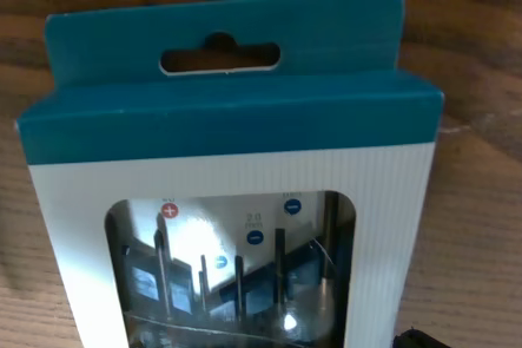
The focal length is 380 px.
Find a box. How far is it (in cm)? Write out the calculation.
Pixel: (230, 182)
Edge pixels: (43, 212), (420, 212)
Size in pixels = 420 − 43 = 377 px
Physical size ≈ 7.5 cm
Depth = focal length × physical size / size in pixels = 380 × 7.5 / 377 = 7.6 cm
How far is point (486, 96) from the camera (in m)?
0.087
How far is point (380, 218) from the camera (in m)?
0.075
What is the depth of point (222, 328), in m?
0.092
